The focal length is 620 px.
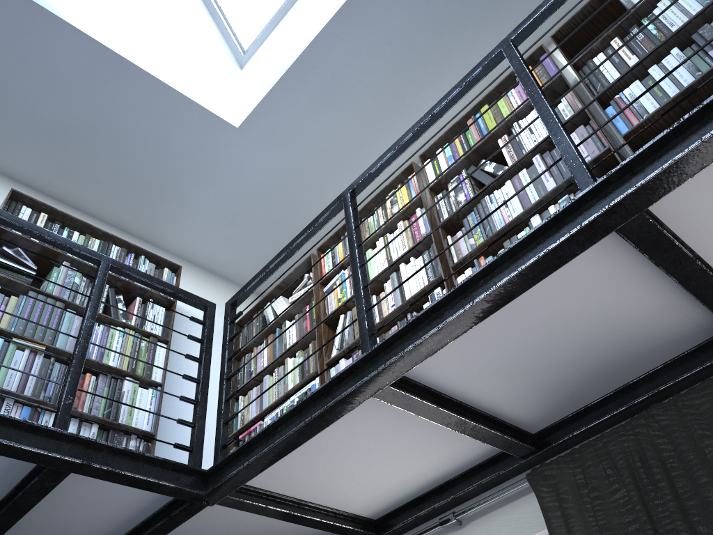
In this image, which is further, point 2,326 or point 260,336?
point 260,336

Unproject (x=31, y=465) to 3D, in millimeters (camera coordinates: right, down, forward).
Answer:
(-1137, 780, 2159)

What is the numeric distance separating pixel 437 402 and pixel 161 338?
6.20 feet

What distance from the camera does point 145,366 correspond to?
3.24m

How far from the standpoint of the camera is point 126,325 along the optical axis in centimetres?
331

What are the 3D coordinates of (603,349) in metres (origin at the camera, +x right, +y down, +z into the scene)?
(0.80, 0.34, 1.99)

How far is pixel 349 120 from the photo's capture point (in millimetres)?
3675

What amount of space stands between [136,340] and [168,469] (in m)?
1.18

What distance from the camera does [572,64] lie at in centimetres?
279

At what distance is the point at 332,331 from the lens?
345 centimetres

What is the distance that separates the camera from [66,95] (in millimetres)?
3390

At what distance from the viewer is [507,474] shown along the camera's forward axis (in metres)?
2.39

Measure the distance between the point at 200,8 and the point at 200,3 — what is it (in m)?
0.03

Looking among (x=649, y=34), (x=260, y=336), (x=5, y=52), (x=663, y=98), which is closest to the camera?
(x=663, y=98)

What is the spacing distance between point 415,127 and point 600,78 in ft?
3.08

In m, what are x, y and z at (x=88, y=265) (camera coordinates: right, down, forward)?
(-1.46, 0.12, 3.36)

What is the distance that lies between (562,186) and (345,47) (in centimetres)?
148

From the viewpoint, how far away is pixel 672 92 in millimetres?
2323

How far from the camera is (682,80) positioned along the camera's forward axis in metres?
2.32

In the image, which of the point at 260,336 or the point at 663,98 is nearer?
the point at 663,98

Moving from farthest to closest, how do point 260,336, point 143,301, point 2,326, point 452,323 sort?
point 260,336, point 143,301, point 2,326, point 452,323

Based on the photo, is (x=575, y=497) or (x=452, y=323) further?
(x=575, y=497)

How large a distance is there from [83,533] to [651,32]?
3.15 meters
